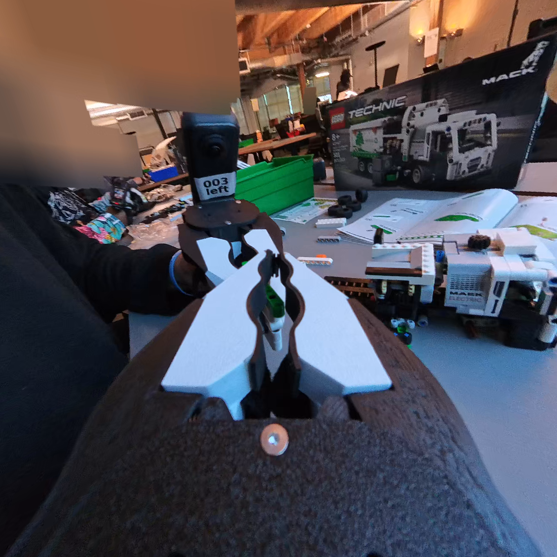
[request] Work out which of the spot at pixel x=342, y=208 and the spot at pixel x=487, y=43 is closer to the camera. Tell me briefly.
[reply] It's the spot at pixel x=342, y=208.
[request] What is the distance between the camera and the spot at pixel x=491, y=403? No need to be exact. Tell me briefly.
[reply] Close to 15 cm.
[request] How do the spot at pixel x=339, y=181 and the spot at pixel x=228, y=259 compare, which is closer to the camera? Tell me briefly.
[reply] That would be the spot at pixel x=228, y=259.
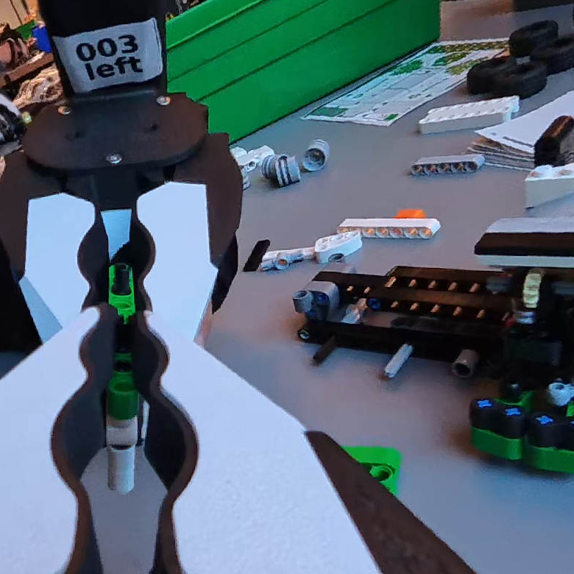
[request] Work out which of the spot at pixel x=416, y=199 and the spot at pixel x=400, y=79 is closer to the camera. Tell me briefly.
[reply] It's the spot at pixel x=416, y=199.
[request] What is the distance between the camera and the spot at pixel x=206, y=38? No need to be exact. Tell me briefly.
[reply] Close to 54 cm.
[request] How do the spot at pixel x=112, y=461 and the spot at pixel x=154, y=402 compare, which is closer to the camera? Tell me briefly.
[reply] That would be the spot at pixel x=154, y=402.
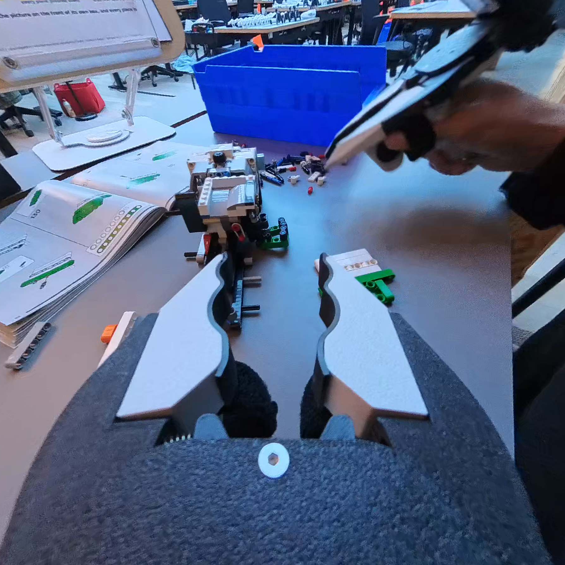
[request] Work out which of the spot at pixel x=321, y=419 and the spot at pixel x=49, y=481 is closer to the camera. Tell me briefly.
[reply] It's the spot at pixel x=49, y=481.
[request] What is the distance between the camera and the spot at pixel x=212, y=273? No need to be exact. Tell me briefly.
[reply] Close to 12 cm.
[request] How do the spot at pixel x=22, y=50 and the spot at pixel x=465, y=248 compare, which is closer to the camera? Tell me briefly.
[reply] That would be the spot at pixel x=465, y=248.
